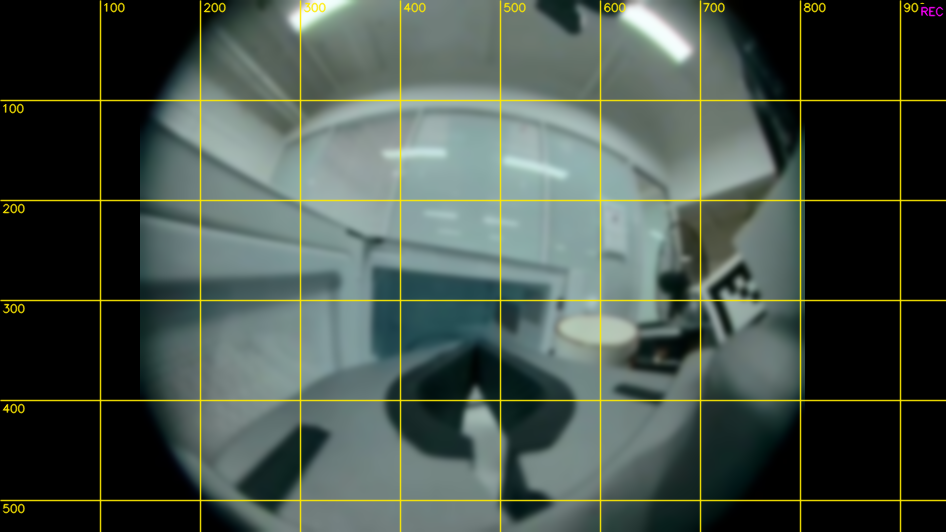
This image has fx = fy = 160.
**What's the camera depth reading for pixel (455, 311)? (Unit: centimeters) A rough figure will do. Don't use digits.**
Forty-seven centimetres.

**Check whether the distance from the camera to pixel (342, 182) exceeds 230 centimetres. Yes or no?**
No.

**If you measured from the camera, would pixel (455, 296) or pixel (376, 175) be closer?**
Pixel (455, 296).

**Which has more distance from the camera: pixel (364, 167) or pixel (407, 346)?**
Pixel (364, 167).

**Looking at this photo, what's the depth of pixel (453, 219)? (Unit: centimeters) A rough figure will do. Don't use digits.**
One hundred centimetres.

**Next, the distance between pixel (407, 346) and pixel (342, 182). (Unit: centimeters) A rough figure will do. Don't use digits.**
One hundred forty-seven centimetres.

